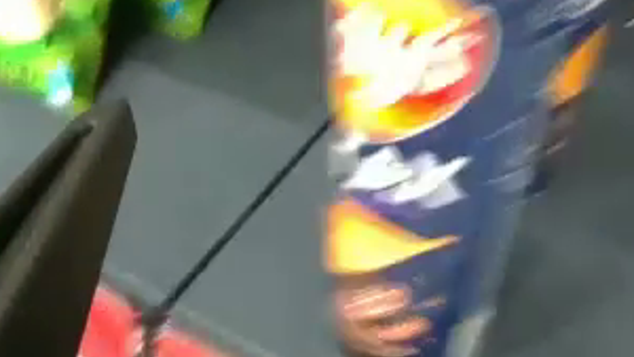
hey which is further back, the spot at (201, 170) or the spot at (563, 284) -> The spot at (201, 170) is deeper.
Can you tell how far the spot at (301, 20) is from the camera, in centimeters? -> It's roughly 48.5 centimeters from the lens.
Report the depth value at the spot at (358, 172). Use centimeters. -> I'd say 20.9 centimeters.
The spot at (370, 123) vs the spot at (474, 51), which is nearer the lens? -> The spot at (474, 51) is the nearer one.
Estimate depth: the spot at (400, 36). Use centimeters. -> 16.8 centimeters.
